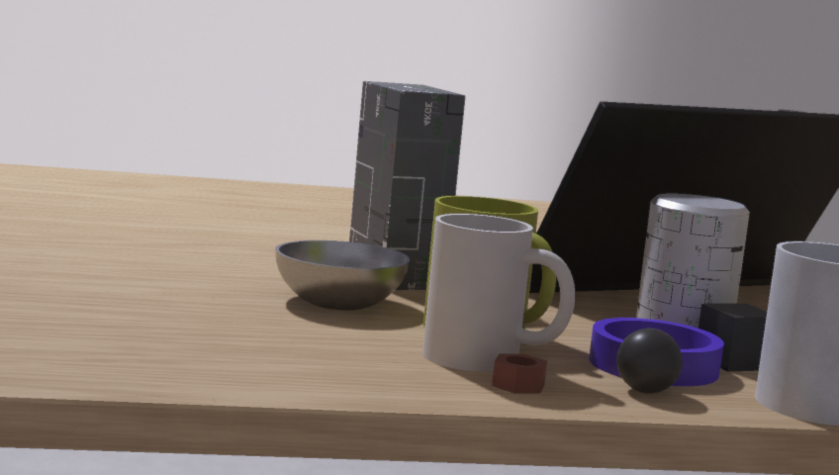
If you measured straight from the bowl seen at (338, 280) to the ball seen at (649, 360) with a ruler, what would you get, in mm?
253
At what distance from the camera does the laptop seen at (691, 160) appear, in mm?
1110
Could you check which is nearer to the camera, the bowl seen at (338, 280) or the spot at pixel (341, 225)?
bowl seen at (338, 280)
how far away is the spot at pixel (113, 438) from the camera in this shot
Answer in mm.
757
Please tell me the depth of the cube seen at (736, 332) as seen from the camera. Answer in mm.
943
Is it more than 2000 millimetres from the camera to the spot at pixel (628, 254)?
No.
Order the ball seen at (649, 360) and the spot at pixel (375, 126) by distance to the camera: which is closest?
ball seen at (649, 360)
